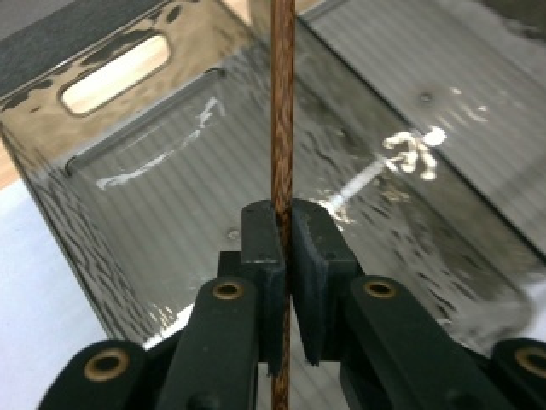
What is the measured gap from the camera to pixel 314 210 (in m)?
0.099

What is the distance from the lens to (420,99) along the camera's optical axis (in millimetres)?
285

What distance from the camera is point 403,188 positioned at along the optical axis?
0.609 feet

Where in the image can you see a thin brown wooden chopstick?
(282, 103)

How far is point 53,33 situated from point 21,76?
0.208m

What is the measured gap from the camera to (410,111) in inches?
11.09

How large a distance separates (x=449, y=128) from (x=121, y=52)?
0.235 metres

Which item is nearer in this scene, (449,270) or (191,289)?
(449,270)

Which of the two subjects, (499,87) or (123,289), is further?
(499,87)

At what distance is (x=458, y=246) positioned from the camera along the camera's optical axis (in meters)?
0.175

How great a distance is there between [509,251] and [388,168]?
67 millimetres

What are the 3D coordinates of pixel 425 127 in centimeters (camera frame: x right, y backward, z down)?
(11.1, -27.7, -5.7)

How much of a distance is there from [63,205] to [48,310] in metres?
0.078

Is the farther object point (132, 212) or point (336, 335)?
point (132, 212)

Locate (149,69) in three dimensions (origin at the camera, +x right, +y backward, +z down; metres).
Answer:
(-0.091, -0.265, -0.099)

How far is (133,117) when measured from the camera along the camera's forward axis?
289 millimetres

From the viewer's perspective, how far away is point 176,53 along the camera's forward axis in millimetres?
269

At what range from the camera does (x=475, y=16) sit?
1.017 ft
